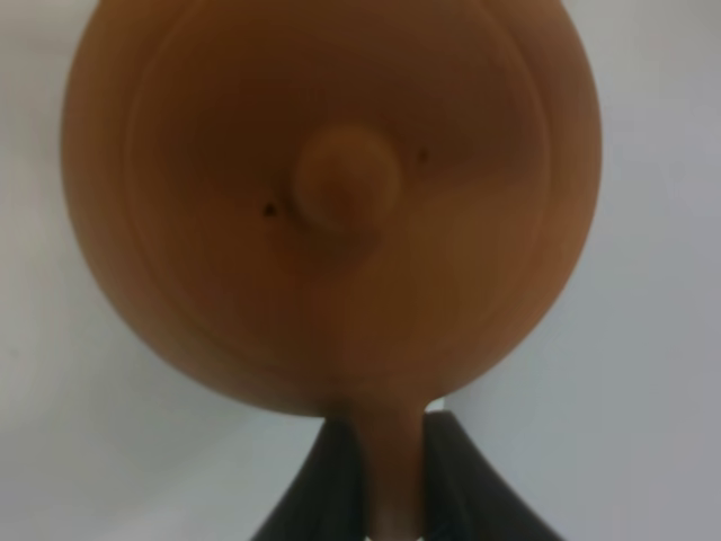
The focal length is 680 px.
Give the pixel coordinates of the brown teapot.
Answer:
[338,191]

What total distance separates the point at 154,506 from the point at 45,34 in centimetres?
11.7

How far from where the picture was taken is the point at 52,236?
142 mm

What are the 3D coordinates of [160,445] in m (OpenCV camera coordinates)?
(-0.051, 0.044, 0.176)

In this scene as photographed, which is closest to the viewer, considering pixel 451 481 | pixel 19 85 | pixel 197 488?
pixel 451 481

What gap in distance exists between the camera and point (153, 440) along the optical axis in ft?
0.571

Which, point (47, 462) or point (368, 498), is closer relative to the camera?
point (368, 498)

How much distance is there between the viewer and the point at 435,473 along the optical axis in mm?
97

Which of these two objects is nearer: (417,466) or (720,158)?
(417,466)

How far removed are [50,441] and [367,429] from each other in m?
0.083

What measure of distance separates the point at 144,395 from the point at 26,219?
0.053 m

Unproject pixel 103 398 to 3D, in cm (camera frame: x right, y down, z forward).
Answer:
(-6.0, 2.9, 16.0)

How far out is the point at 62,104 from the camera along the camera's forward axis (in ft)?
0.448

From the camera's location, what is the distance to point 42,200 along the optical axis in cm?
13.9

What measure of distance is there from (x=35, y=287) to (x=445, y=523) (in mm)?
99

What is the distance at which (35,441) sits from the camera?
150 mm

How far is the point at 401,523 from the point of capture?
105 millimetres

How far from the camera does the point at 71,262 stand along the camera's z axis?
0.147 metres
